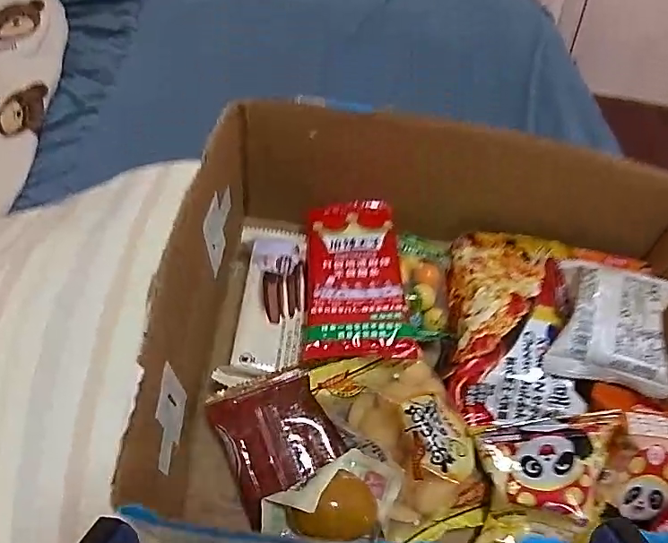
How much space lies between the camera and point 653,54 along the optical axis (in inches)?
67.49

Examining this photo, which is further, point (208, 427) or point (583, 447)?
point (208, 427)

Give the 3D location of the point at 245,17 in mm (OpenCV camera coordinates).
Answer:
(-221, -637, 1255)

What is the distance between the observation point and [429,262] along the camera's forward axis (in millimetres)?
363

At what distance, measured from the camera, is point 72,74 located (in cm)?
114.8

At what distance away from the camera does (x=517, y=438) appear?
274 millimetres

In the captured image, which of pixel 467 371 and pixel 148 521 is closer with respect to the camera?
pixel 148 521

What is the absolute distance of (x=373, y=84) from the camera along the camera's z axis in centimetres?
109.2

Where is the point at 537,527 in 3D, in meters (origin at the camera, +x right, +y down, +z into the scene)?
(0.111, 0.136, 0.260)

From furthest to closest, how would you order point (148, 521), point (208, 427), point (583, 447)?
point (208, 427), point (583, 447), point (148, 521)

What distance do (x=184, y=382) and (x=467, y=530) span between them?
0.579 ft

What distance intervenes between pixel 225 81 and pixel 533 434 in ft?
3.371

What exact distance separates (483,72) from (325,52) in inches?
13.55

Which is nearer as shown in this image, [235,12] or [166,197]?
[166,197]

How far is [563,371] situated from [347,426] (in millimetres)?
133

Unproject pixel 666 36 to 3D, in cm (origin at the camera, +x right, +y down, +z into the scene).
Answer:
(119.1, -92.5, 163.5)

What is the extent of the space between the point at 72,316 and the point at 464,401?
0.867 feet

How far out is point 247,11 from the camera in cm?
127.1

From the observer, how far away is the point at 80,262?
37.9 centimetres

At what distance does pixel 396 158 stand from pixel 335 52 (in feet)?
2.975

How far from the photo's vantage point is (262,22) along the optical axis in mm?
1238

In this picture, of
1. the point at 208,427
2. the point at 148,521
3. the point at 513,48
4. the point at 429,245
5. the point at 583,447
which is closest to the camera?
the point at 148,521

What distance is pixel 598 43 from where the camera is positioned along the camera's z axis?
5.611ft
